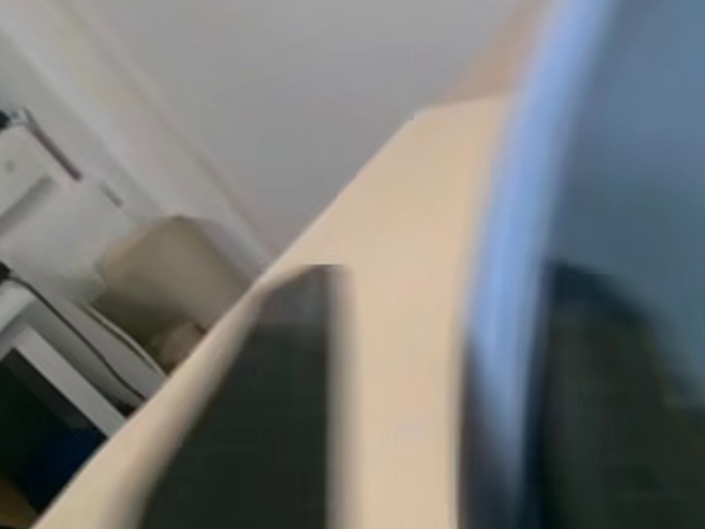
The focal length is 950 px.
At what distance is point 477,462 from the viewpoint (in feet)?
0.249

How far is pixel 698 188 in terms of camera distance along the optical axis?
12.4 centimetres

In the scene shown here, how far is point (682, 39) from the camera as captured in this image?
0.386ft

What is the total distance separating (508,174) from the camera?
0.080 m

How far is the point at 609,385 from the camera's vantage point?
7.2 centimetres

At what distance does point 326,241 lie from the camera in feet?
2.436

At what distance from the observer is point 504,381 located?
0.075m

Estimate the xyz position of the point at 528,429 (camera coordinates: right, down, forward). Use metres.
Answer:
(0.013, 0.013, 0.074)

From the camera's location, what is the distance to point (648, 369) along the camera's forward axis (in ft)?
0.243

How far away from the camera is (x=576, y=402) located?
7.1 cm
